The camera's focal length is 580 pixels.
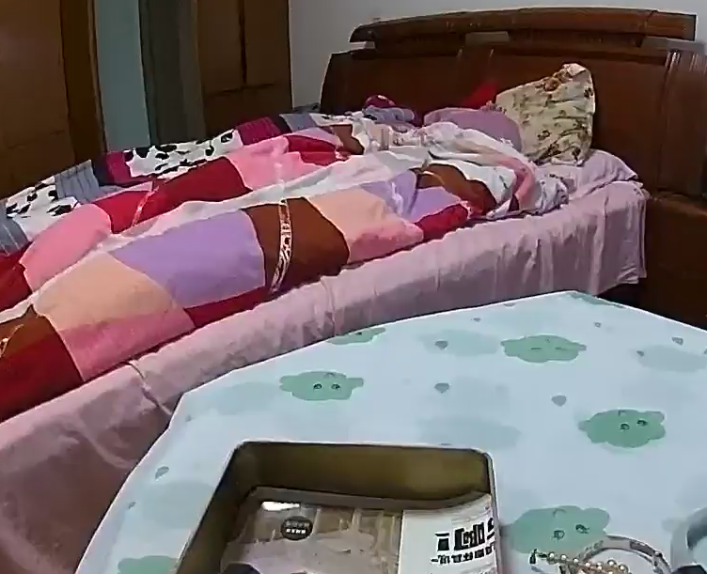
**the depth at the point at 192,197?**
roughly 4.1 ft

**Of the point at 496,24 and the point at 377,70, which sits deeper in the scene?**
the point at 377,70

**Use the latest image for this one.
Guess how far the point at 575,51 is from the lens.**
roughly 6.2 ft

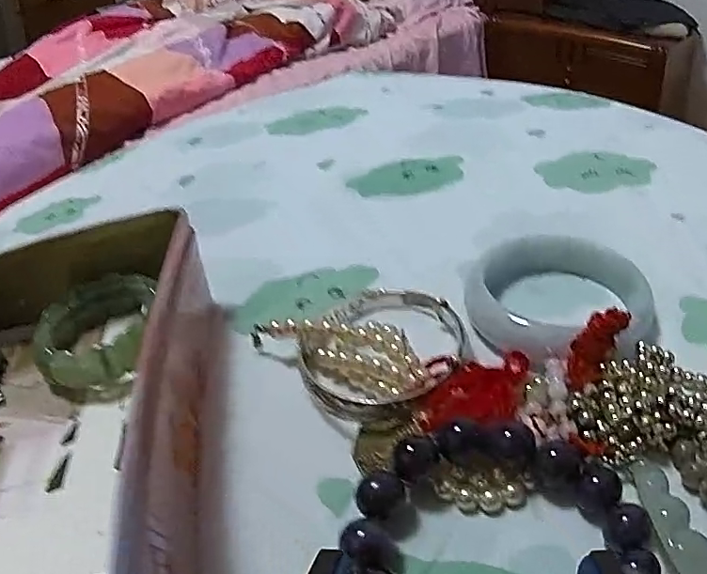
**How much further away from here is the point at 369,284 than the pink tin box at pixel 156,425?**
roughly 0.3 ft

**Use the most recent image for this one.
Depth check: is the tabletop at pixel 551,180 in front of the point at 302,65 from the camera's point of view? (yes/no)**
yes

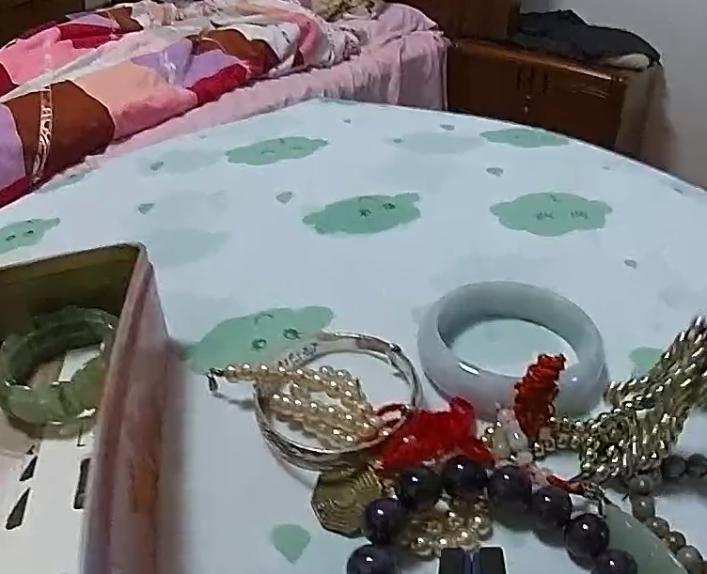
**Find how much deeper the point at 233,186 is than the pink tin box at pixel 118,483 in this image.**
roughly 0.8 ft

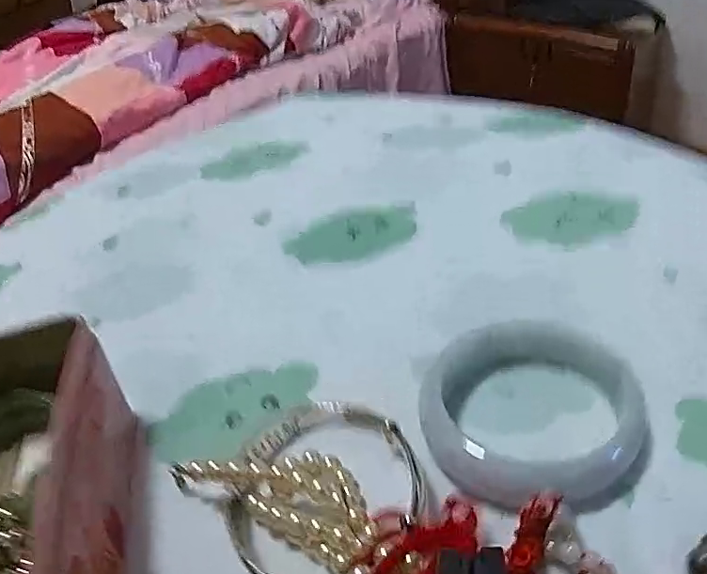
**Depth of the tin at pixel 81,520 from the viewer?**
roughly 0.4 ft

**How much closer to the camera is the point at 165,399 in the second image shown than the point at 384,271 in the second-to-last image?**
0.4 ft

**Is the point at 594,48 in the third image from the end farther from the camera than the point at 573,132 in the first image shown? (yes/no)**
no

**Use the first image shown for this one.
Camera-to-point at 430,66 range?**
roughly 8.0 ft

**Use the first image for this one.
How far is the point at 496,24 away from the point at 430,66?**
roughly 1.2 ft

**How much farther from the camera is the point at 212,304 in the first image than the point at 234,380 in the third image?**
2.4 ft

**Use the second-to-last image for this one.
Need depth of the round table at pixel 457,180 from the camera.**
roughly 1.2 ft

